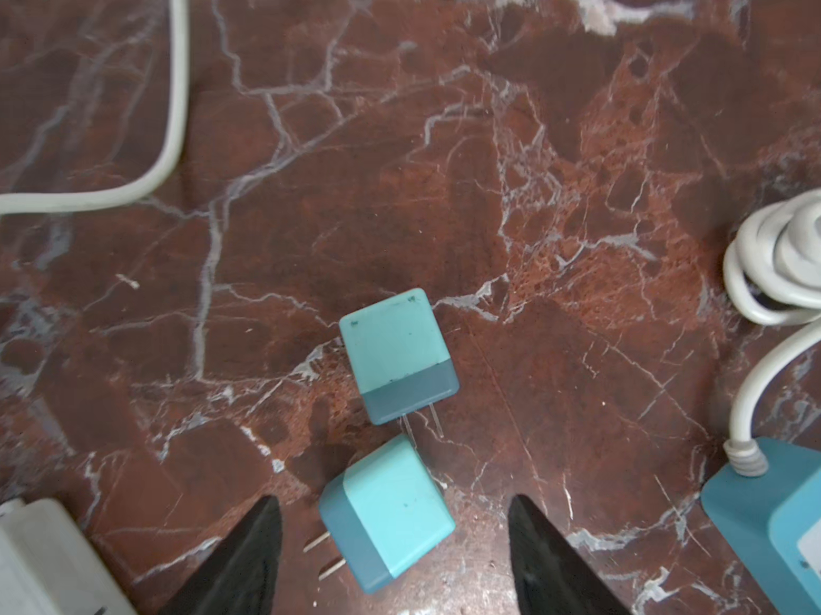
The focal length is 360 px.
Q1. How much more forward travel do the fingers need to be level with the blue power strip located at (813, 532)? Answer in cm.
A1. 2.9 cm

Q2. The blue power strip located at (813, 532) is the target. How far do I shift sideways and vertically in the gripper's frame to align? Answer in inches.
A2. 6.8 in right, 2.1 in down

